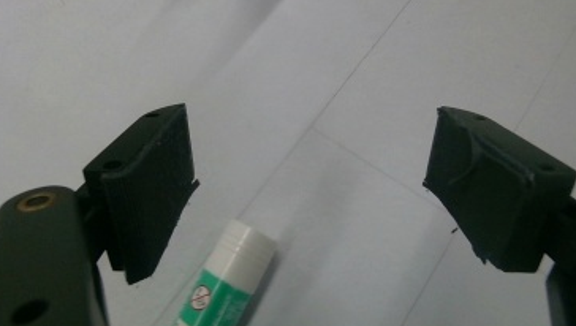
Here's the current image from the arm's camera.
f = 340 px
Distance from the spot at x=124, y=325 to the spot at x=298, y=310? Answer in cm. 8.5
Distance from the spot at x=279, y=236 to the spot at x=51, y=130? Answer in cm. 15.7
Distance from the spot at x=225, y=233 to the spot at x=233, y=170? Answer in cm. 4.3
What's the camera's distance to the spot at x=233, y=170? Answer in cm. 19.0
